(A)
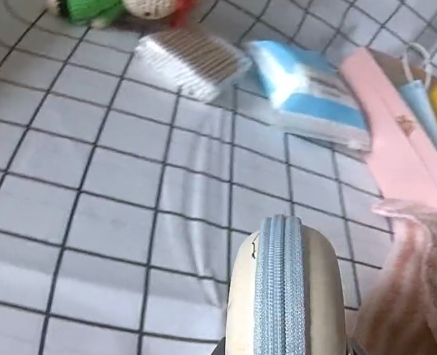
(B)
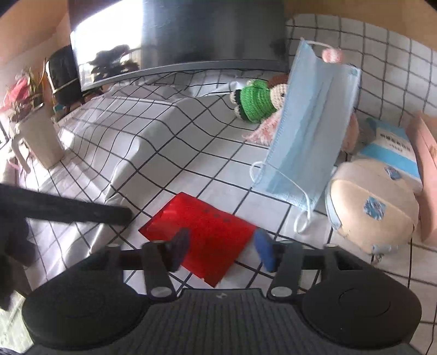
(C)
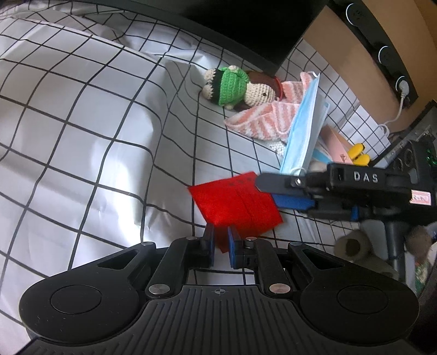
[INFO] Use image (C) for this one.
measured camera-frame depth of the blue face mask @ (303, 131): 24.7 cm
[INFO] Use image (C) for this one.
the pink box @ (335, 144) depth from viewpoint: 37.8 cm
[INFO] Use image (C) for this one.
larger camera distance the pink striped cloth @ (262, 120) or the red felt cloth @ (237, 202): the pink striped cloth
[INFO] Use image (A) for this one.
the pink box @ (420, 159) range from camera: 30.2 cm
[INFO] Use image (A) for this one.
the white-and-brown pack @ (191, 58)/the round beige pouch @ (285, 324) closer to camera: the round beige pouch
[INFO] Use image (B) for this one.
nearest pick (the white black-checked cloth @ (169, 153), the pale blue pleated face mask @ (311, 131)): the pale blue pleated face mask
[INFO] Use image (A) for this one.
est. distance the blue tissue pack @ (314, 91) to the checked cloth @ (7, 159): 23.0 cm
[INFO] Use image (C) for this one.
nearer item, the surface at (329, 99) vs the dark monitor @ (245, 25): the dark monitor @ (245, 25)
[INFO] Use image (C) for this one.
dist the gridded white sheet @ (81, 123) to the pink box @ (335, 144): 43.3 cm
